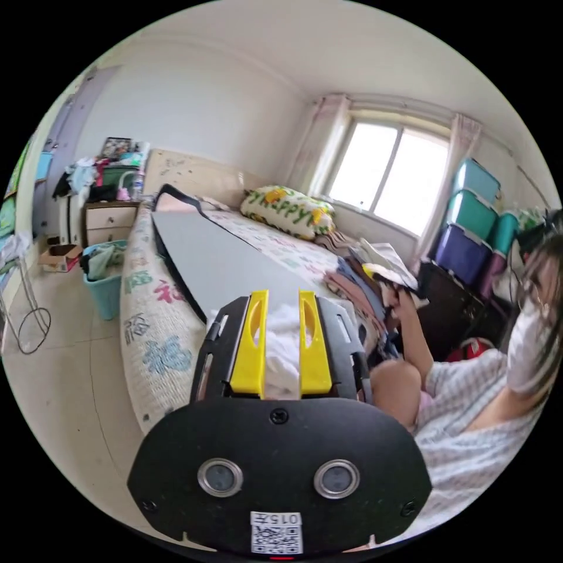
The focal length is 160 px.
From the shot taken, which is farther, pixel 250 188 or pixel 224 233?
pixel 250 188

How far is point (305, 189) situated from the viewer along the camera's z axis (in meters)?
2.207

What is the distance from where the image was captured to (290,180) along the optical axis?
2.351 meters

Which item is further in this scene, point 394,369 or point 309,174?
point 309,174

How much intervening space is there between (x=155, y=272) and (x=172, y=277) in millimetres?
71

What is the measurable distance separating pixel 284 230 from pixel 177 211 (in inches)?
46.37

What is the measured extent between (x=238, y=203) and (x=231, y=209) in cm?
24.7

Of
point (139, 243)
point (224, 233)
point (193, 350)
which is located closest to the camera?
point (193, 350)

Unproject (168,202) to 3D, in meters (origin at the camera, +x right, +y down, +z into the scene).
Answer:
(-1.083, -0.799, 1.217)

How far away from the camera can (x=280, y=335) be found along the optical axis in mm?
382

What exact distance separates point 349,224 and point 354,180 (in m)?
0.794

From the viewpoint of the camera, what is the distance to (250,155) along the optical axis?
6.814 feet

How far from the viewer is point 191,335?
0.990ft

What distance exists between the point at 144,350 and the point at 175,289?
217 mm

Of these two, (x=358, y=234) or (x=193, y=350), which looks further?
(x=358, y=234)

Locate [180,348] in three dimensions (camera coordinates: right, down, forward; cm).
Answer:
(-19.4, 11.7, 26.6)

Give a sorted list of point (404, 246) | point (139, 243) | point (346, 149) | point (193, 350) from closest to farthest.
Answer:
1. point (193, 350)
2. point (139, 243)
3. point (404, 246)
4. point (346, 149)

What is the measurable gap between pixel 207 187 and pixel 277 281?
2122 millimetres

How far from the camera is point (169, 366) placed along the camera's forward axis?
0.226 meters

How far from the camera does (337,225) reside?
2.062 meters

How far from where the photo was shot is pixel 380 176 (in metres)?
1.754

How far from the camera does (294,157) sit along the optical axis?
7.313 ft

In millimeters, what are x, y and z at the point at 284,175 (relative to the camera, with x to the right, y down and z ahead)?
(30, -1885, 2425)
